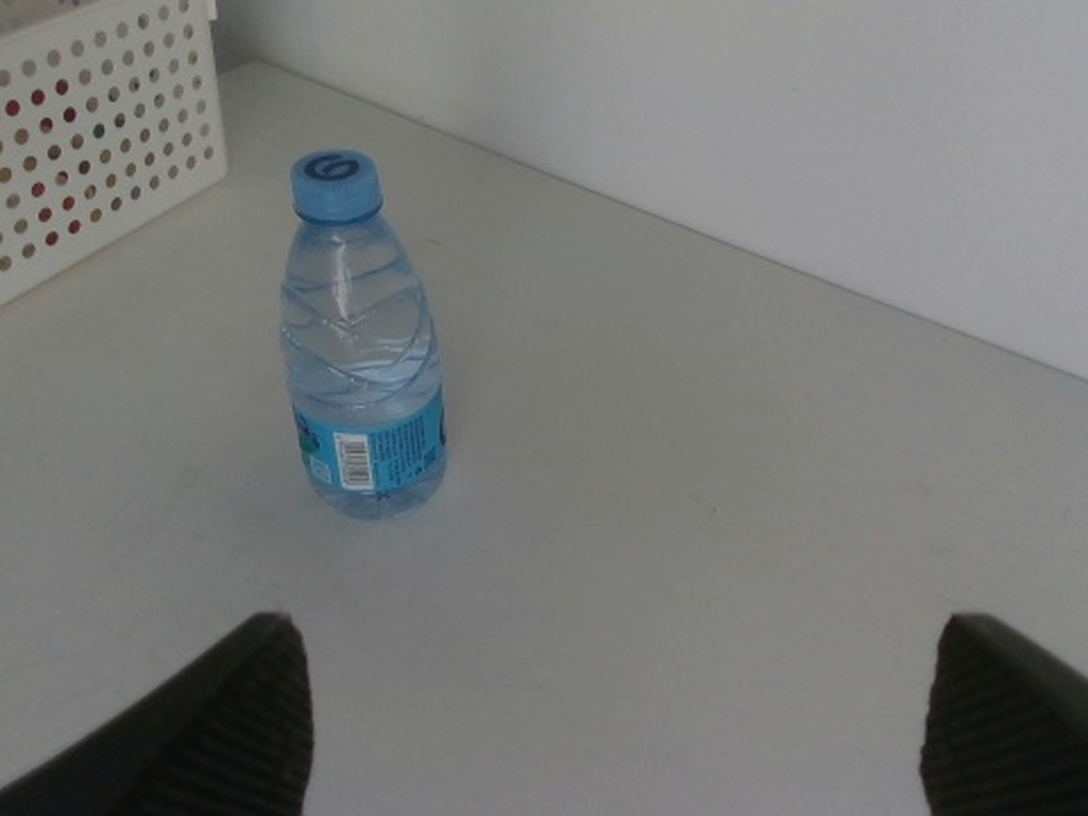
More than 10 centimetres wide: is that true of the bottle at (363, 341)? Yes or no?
no
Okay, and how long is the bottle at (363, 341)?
around 16.2 centimetres
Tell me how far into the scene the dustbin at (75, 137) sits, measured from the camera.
around 57.7 centimetres
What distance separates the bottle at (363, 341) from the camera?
around 40.8 centimetres
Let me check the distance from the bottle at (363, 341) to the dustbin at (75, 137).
around 28.6 centimetres
